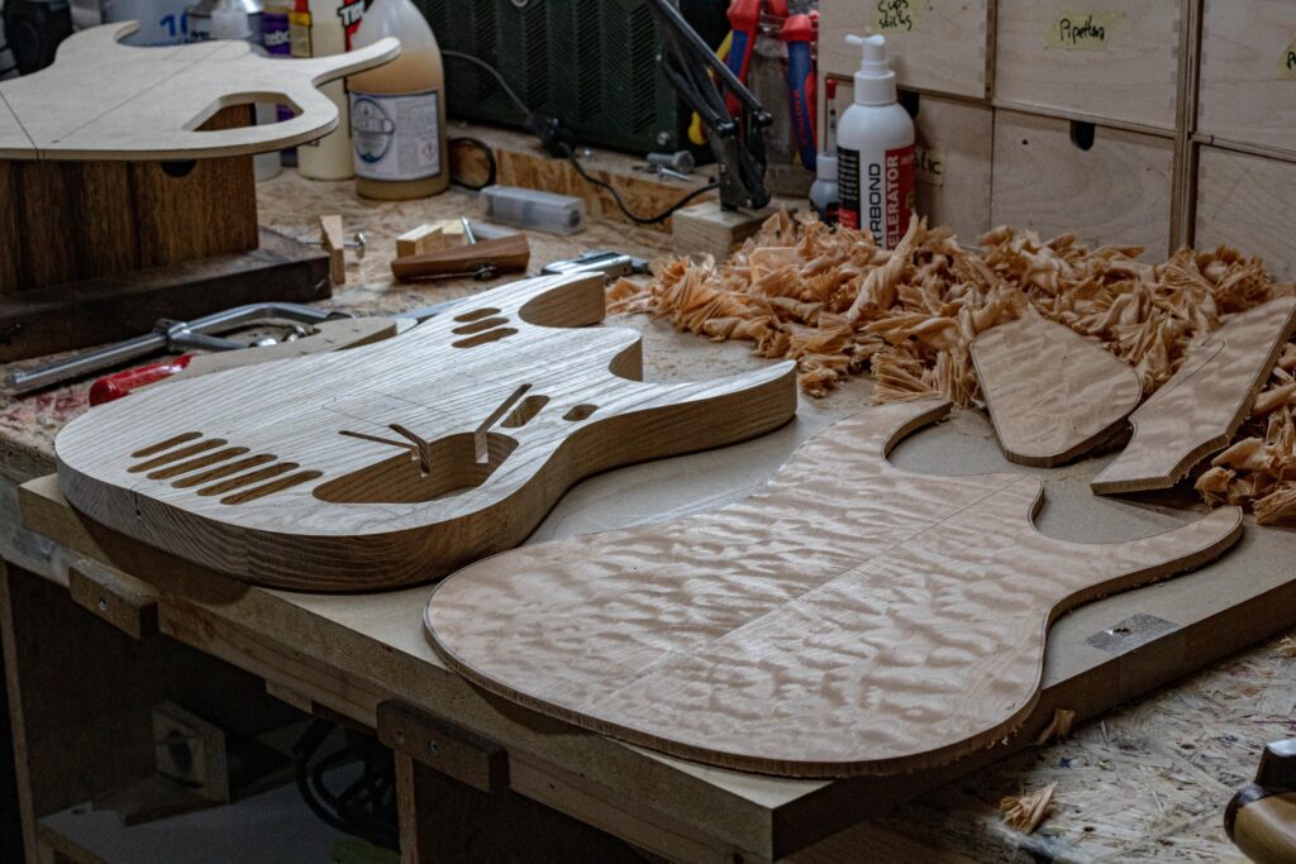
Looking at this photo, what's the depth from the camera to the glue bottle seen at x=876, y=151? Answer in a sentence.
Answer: The depth is 6.4 ft.
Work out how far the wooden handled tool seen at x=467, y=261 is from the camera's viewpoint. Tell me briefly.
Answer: Close to 6.6 ft.
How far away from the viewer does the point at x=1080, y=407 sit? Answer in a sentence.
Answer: The camera is 5.3 ft from the point at x=1080, y=407.
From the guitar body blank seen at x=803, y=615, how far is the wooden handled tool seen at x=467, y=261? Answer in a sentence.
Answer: The distance is about 2.4 ft.
